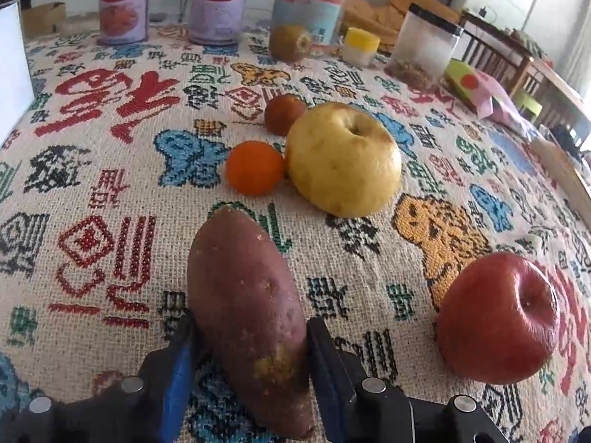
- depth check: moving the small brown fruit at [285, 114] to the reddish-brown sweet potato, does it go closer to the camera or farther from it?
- closer
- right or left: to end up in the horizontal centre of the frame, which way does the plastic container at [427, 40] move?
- left
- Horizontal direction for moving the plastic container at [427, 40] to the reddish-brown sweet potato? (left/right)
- left
